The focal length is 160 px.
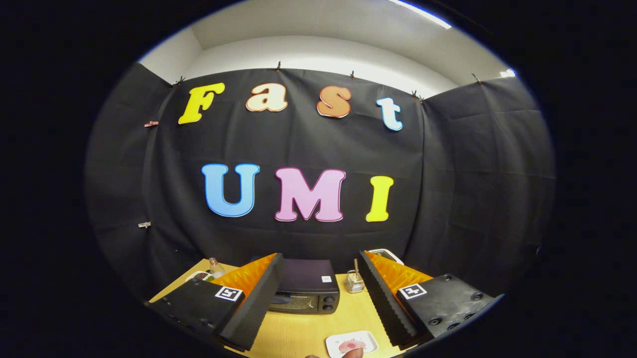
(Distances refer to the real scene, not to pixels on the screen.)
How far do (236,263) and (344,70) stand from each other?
1.620 meters

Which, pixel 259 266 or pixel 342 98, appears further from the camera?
pixel 342 98

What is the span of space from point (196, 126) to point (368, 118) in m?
1.040

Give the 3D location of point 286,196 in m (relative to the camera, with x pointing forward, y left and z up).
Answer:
(0.782, 0.180, -0.086)

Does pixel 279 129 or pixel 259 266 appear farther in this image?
pixel 279 129

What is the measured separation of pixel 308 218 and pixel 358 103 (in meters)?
0.815

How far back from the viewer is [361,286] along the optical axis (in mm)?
617

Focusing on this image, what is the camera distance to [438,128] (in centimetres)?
87.6

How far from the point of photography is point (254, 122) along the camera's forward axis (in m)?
0.742

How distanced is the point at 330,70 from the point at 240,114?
68.2 centimetres

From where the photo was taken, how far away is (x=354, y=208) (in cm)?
84.9

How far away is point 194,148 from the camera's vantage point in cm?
66.7

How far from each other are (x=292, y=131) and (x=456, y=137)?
1.047 meters

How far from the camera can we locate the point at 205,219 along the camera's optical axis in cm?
69.0

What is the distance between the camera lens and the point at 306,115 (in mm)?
790

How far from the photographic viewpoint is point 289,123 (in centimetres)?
77.8

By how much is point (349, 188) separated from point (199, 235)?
0.946 meters

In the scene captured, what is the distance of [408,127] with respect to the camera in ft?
3.065

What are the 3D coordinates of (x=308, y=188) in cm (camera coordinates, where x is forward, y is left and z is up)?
(80.2, 7.4, -4.3)

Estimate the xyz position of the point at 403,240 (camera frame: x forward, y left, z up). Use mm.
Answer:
(931, -552, -472)
